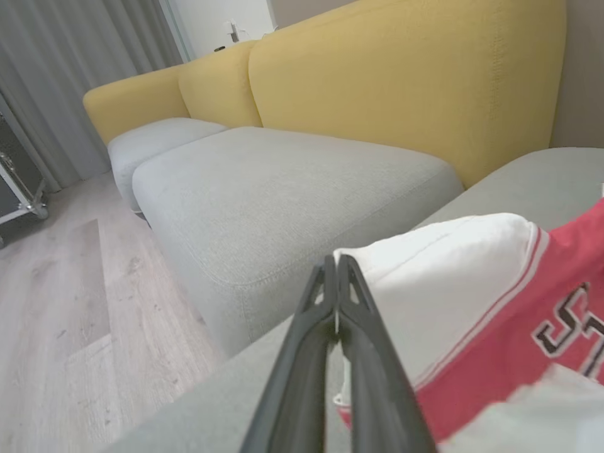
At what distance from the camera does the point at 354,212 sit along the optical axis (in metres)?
0.52

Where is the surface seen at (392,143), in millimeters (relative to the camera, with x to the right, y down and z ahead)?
(242, -224, 810)

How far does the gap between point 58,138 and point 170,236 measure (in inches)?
112.33

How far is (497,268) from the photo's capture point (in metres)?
0.14

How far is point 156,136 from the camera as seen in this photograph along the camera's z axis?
1.73 m

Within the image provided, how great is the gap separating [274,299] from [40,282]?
1.44m

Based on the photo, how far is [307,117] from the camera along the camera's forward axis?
3.679 feet

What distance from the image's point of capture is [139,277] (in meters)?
1.22

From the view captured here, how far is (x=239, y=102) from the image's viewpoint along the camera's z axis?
1523 millimetres

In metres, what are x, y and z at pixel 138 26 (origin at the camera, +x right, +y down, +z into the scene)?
(-1.433, -1.761, 2.852)

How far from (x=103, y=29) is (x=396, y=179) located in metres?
3.24

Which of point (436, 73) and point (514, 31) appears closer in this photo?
point (514, 31)

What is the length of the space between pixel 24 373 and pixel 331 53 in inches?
50.20

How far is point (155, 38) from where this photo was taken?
116.08 inches

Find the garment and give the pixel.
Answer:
(561, 302)

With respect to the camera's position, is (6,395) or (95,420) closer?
(95,420)

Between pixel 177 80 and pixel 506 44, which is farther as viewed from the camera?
pixel 177 80

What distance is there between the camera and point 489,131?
0.60 metres

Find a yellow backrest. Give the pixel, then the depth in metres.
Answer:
[410, 82], 0.689 metres
